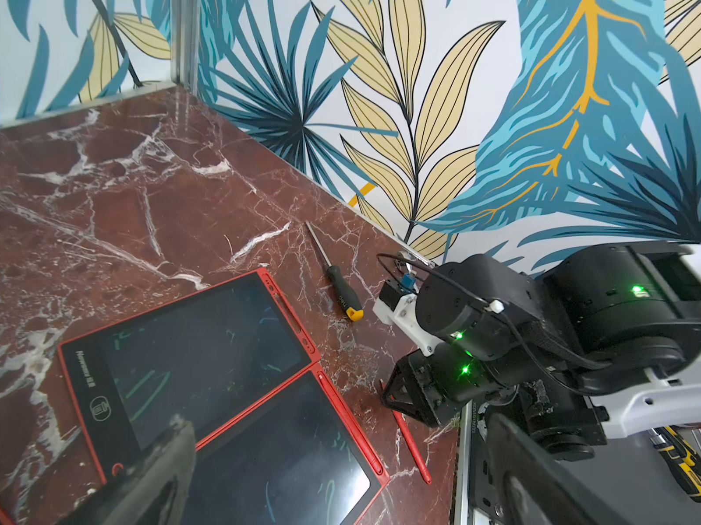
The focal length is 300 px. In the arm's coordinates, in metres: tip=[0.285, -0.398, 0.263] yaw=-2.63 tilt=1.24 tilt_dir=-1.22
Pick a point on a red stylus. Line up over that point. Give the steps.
Red stylus: pixel (418, 454)
Going straight down, the gripper lands at: (228, 501)
Gap right in the picture ≈ 0.211 m
Gap up in the picture ≈ 0.048 m
Picture right, in the arm's axes = (cos(yaw), sin(yaw)) = (cos(-2.63), sin(-2.63)) = (-0.872, -0.490)
Picture up, in the arm's axes = (-sin(yaw), cos(yaw)) = (0.490, -0.872)
Move = gap right · picture right + gap up · picture up = 0.211 · (-0.872, -0.490) + 0.048 · (0.490, -0.872) = (-0.160, -0.145) m
Goal = tip + move = (0.285, -0.398) + (-0.160, -0.145) = (0.125, -0.543) m
Distance to move = √((-0.160)² + (-0.145)²) = 0.216 m
Lined up to begin with (within 0.02 m)? 0.216 ≥ 0.02, so no
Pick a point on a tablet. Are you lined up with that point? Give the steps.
Tablet: pixel (202, 356)
Going straight down, the gripper lands at: (228, 501)
Gap right in the picture ≈ -0.056 m
Gap up in the picture ≈ 0.116 m
Picture right, in the arm's axes = (cos(yaw), sin(yaw)) = (cos(-2.63), sin(-2.63)) = (-0.872, -0.490)
Picture up, in the arm's axes = (-sin(yaw), cos(yaw)) = (0.490, -0.872)
Move = gap right · picture right + gap up · picture up = -0.056 · (-0.872, -0.490) + 0.116 · (0.490, -0.872) = (0.106, -0.074) m
Goal = tip + move = (0.285, -0.398) + (0.106, -0.074) = (0.391, -0.472) m
Distance to move = √(0.106² + (-0.074)²) = 0.129 m
Lined up (within 0.02 m)? 0.129 ≥ 0.02, so no
